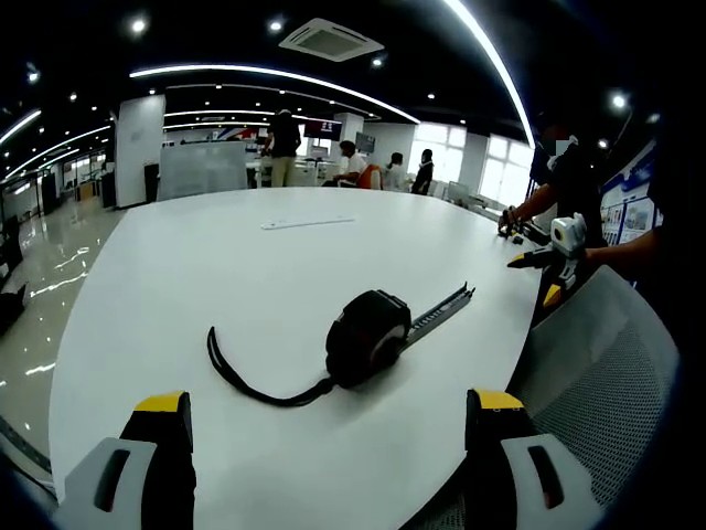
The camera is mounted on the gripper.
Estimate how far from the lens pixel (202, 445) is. I'd say 13.1 centimetres.
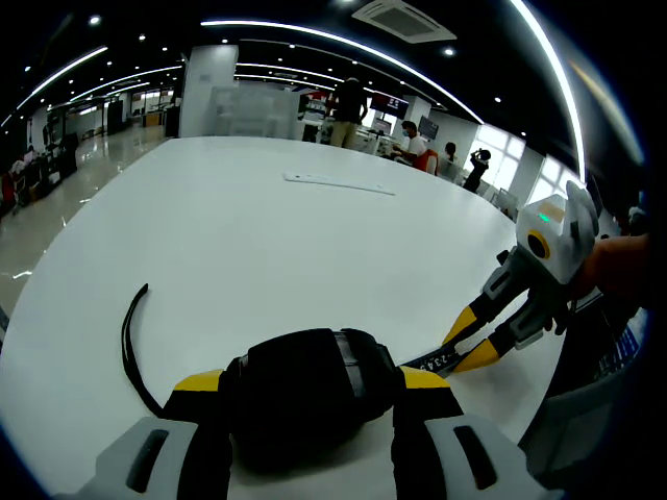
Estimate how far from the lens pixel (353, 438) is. I'd say 11.6 centimetres.
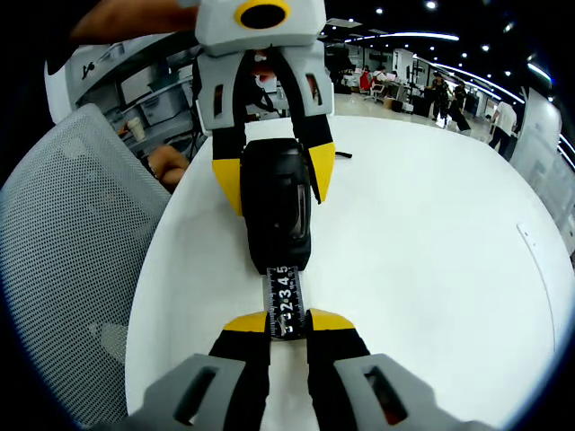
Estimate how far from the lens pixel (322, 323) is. I'd say 8.7 centimetres.
